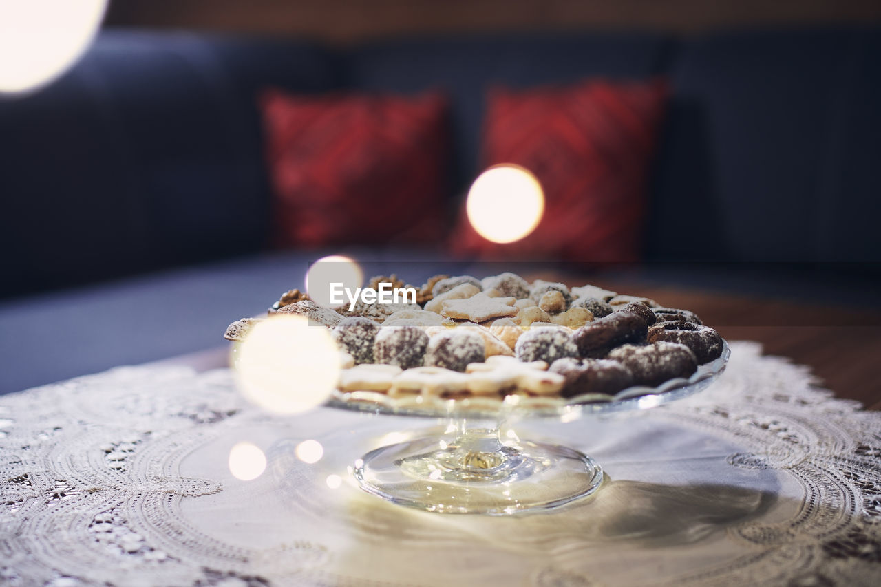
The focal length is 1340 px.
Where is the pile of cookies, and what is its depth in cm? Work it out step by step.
Position in the image: (507, 340)
Opposite edges: (229, 333), (723, 344)
Size in the image = sqrt((723 - 229)^2 + (344 - 333)^2) = 494 px
Actual size: about 28.1 cm
Distance = focal length * actual size / size in the image = 1340 * 28.1 / 494 = 76.2 cm
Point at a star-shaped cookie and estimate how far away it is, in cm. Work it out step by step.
Position in the image: (513, 376)
Opposite edges: (465, 371), (565, 380)
Size in the image = sqrt((565 - 465)^2 + (380 - 371)^2) = 100 px
Actual size: about 5.4 cm
Distance = focal length * actual size / size in the image = 1340 * 5.4 / 100 = 72.4 cm
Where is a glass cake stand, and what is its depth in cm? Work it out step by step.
Position in the image: (493, 454)
Opposite edges: (356, 475), (723, 369)
Size in the image = sqrt((723 - 356)^2 + (475 - 369)^2) = 382 px
Actual size: about 23.1 cm
Distance = focal length * actual size / size in the image = 1340 * 23.1 / 382 = 81.0 cm
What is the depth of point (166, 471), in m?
0.835
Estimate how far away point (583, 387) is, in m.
0.725
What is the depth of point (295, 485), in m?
0.814
